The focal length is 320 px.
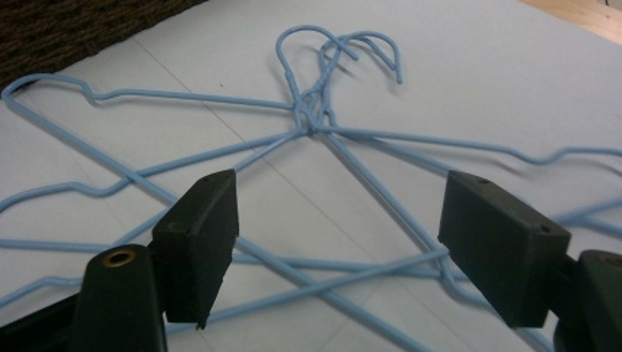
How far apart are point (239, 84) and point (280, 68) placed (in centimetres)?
3.7

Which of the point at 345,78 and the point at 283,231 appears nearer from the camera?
the point at 283,231

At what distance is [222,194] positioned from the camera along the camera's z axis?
87 millimetres

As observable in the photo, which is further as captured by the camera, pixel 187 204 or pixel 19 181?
pixel 19 181

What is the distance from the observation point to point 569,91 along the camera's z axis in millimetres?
249

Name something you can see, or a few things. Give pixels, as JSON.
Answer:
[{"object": "crossing wires", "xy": [311, 125]}]

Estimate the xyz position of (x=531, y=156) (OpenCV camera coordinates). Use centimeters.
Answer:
(15.3, -1.3, 21.8)

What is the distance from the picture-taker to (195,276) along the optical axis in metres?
0.07

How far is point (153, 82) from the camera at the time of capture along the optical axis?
0.25 metres

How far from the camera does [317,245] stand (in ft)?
0.61

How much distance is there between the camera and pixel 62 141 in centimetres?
22.1

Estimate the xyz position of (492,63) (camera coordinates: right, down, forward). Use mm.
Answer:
(152, -93, 265)

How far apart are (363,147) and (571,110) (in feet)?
0.54

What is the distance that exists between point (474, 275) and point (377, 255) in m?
0.10

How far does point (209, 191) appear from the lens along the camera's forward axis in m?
0.09

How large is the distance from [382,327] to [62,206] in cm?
20.2

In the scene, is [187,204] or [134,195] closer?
[187,204]

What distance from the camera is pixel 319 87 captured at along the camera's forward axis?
0.24m
